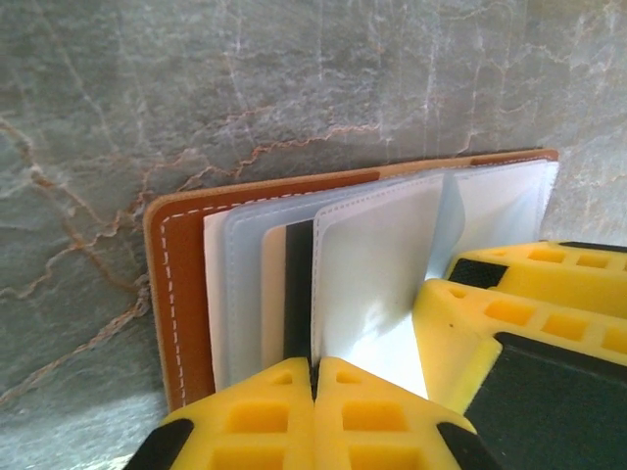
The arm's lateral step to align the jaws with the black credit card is 0.3 centimeters to the left.
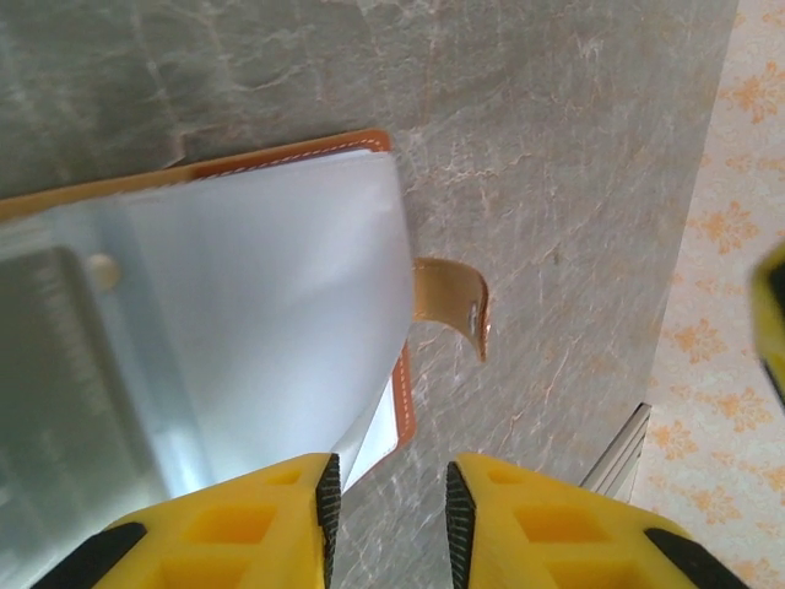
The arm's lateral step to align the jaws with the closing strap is 1.8 centimeters to the right.
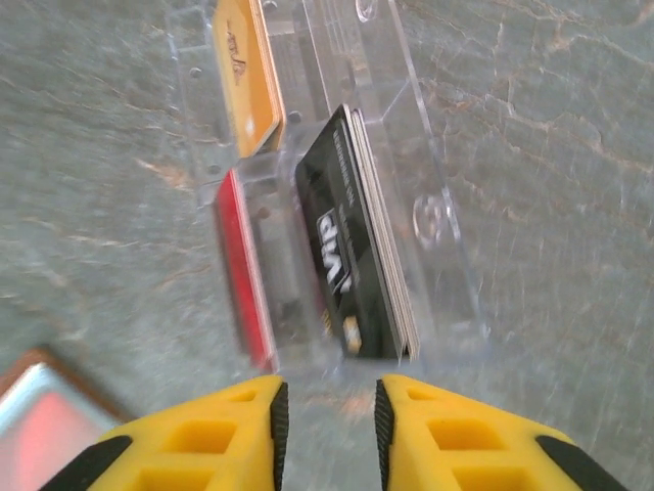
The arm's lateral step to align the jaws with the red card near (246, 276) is 3.8 centimeters to the left.
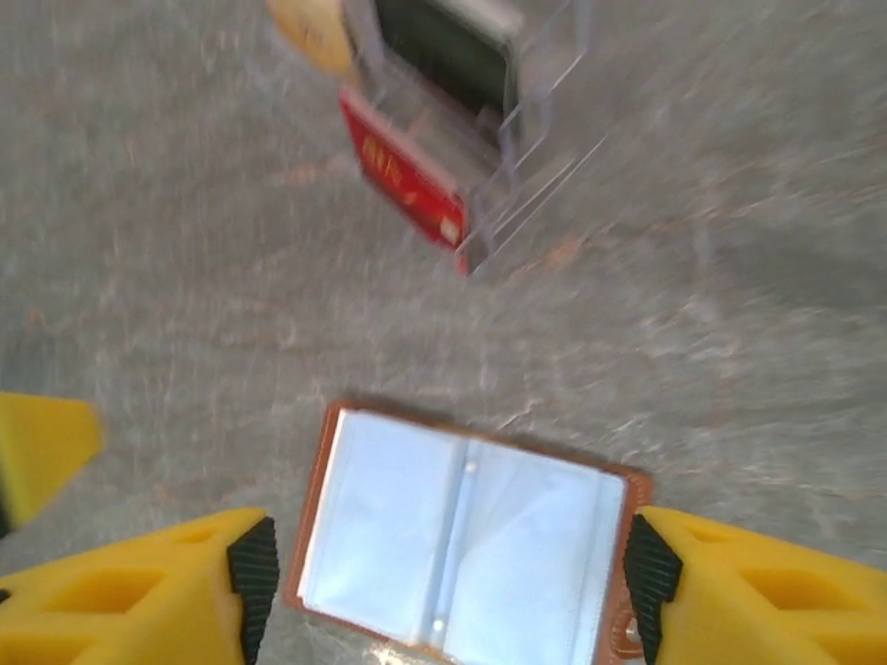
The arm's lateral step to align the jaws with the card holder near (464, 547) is 0.7 centimeters to the right.
